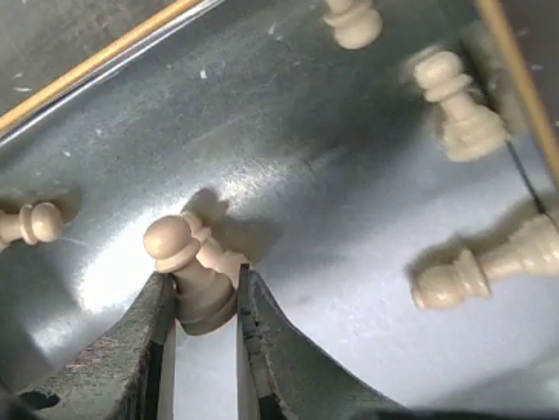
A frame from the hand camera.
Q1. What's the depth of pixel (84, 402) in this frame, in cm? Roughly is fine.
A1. 7cm.

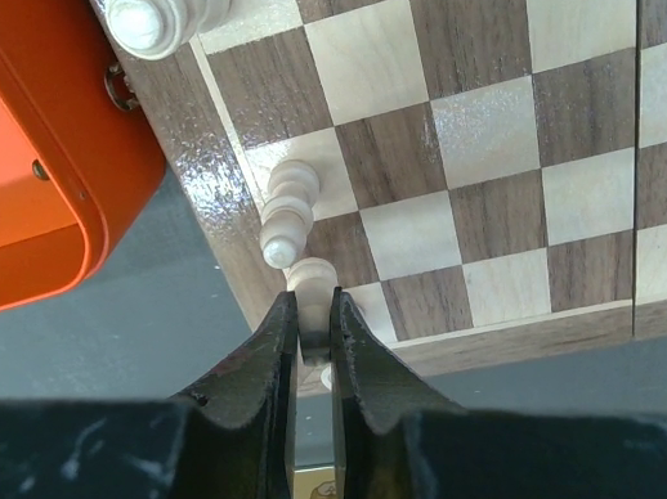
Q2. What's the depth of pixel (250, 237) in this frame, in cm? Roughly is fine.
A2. 18cm.

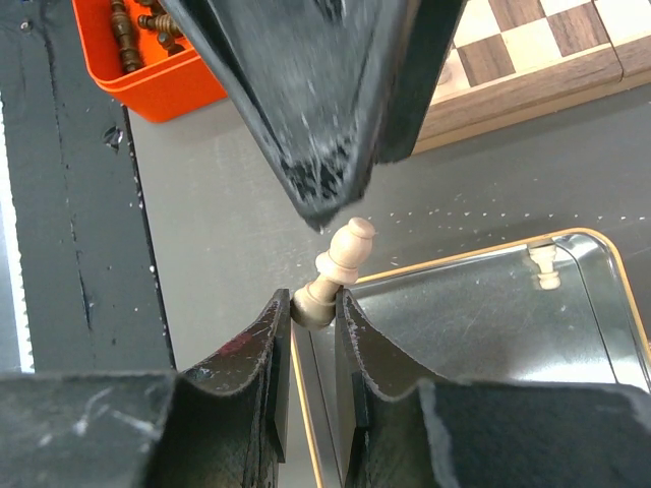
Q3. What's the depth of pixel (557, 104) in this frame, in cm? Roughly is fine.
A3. 26cm.

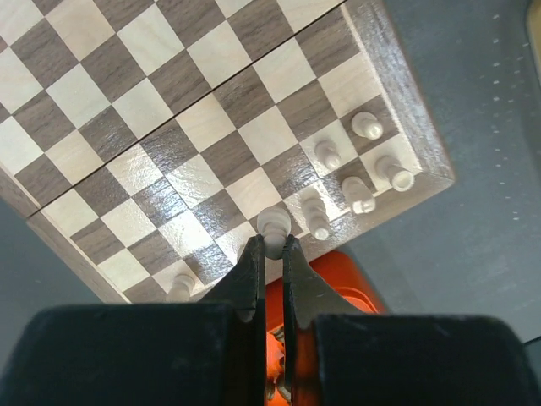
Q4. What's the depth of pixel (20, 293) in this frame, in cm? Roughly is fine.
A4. 30cm.

